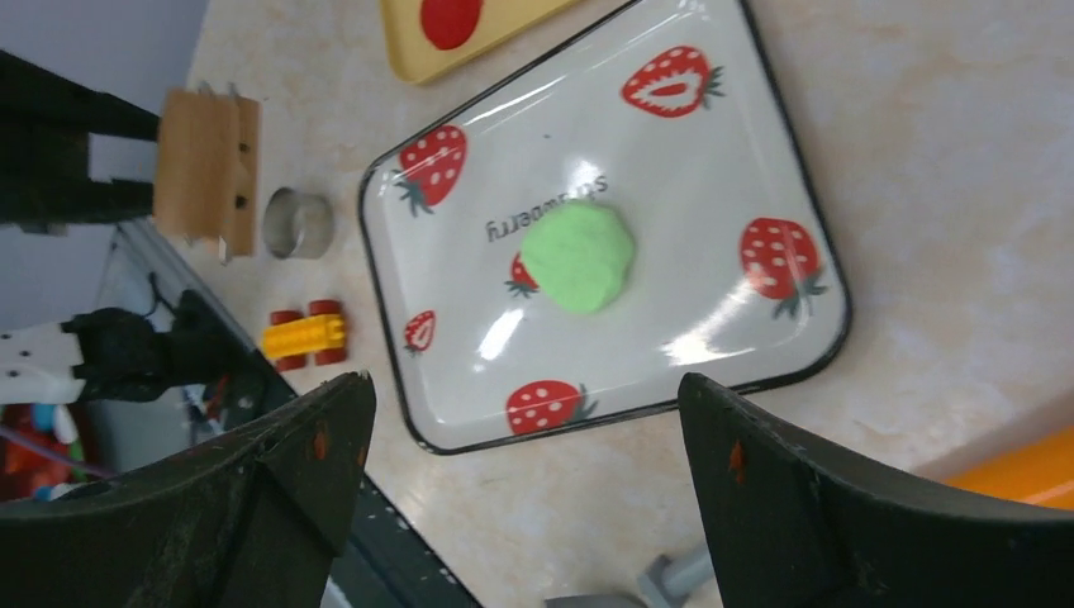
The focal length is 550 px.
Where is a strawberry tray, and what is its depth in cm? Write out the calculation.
Pixel: (636, 123)
Opposite edges: (556, 49), (639, 414)
Size in pixels = √((639 - 556)² + (414 - 49)²) = 374 px
Real size ≈ 27.6 cm
Depth = focal length × real size / size in pixels = 550 × 27.6 / 374 = 40.6 cm
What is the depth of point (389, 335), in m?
0.497
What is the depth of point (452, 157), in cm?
46.1
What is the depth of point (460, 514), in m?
0.467
